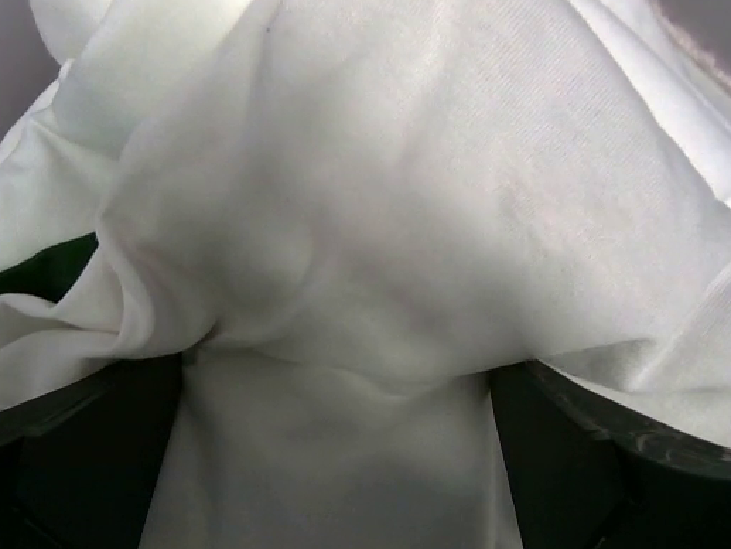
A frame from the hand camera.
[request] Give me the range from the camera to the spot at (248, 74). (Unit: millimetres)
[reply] 111 mm.
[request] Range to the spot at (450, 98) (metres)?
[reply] 0.112 m.
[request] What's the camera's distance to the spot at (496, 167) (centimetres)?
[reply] 11.4 cm.
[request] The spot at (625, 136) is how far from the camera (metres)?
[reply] 0.117 m.
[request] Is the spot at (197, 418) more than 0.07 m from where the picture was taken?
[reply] Yes.
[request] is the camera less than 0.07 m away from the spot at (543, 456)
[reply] No.
